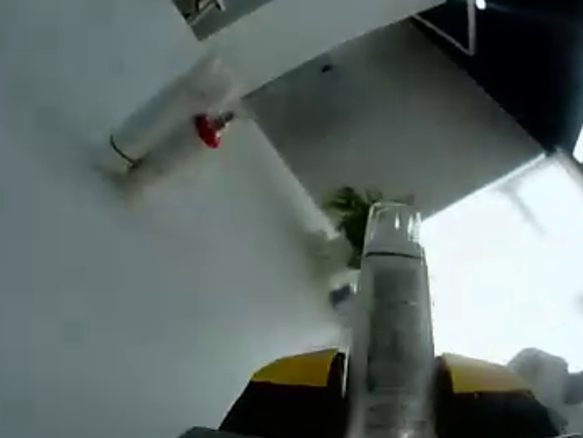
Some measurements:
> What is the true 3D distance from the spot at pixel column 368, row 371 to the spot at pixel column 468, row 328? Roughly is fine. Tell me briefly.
2.4 metres
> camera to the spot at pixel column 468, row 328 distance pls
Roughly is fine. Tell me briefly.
About 2.1 metres.
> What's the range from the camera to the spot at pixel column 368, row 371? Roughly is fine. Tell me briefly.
Around 0.1 metres.
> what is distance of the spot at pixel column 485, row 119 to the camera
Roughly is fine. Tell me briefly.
I'd estimate 2.6 metres.
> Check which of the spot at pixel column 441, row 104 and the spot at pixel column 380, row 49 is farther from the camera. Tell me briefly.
The spot at pixel column 380, row 49, I'd say.
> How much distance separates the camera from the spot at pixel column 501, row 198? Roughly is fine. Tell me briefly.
It's 2.3 metres away.
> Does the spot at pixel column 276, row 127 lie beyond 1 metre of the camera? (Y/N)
Y.
